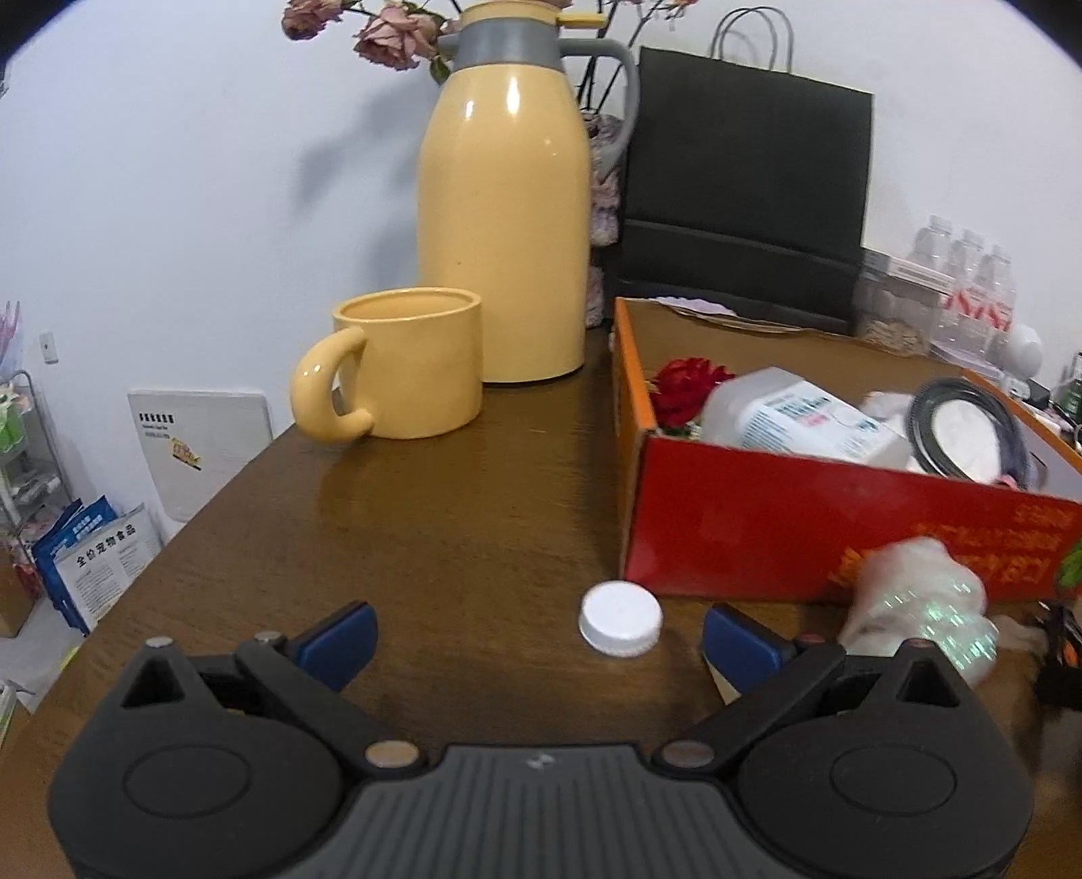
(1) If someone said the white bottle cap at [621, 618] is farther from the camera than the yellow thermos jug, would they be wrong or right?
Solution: wrong
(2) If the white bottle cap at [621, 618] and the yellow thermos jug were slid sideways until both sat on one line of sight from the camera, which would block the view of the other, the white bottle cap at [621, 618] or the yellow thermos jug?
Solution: the white bottle cap
